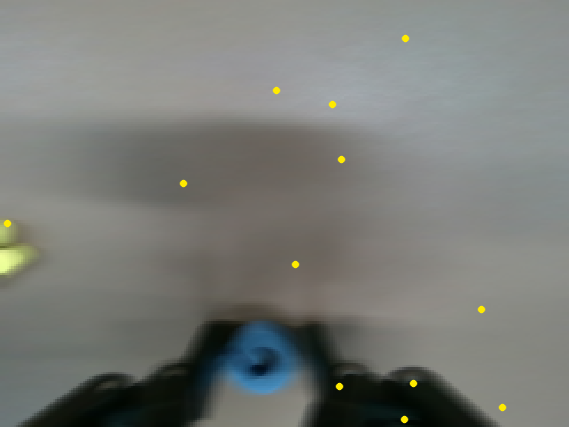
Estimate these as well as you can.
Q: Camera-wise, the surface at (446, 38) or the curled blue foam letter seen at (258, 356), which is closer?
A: surface at (446, 38)
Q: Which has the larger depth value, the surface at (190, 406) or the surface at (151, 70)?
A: surface at (151, 70)
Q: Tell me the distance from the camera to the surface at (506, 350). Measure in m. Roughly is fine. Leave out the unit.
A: 0.15
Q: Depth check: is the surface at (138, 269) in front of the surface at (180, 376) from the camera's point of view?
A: no
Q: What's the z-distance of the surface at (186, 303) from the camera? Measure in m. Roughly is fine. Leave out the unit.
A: 0.15
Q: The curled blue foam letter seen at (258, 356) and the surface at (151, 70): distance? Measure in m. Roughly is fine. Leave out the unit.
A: 0.12
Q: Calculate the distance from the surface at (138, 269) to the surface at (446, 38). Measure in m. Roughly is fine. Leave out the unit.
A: 0.15
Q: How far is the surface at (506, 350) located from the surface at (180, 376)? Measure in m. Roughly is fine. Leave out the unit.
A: 0.14
